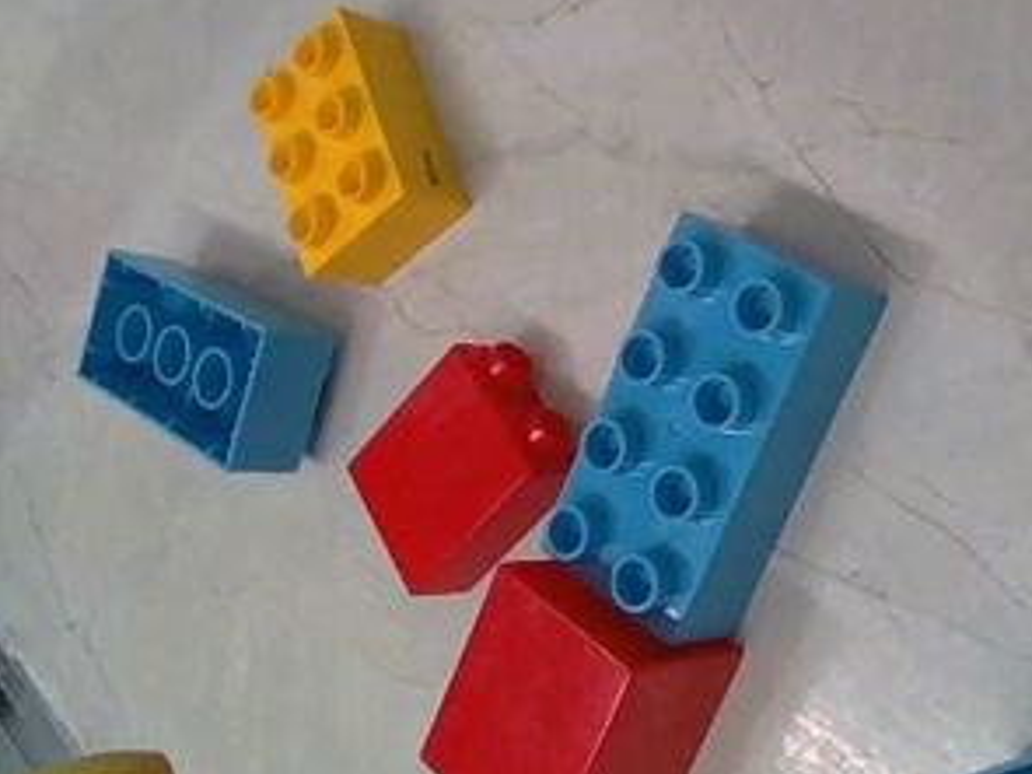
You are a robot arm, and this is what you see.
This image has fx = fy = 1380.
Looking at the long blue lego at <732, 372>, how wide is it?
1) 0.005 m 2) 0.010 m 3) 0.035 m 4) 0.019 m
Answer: 3
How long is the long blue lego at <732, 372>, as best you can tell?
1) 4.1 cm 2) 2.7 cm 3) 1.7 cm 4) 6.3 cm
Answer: 4
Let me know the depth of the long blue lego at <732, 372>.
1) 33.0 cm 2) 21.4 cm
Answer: 2
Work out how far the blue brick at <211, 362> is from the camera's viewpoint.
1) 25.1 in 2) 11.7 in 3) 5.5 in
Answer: 2
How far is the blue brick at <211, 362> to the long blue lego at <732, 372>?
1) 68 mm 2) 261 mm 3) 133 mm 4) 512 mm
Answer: 3
